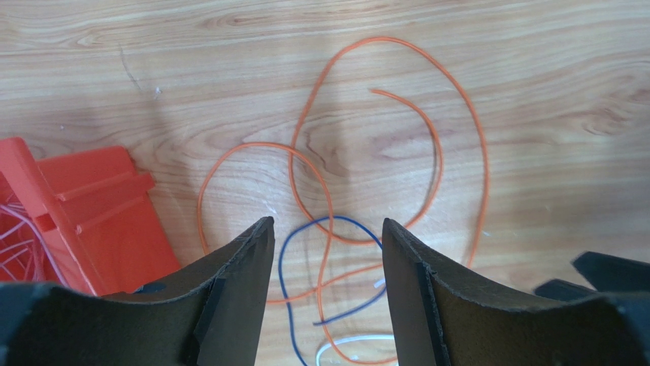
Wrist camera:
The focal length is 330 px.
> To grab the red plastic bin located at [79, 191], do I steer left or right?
left
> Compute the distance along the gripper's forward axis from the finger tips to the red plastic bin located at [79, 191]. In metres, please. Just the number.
0.013
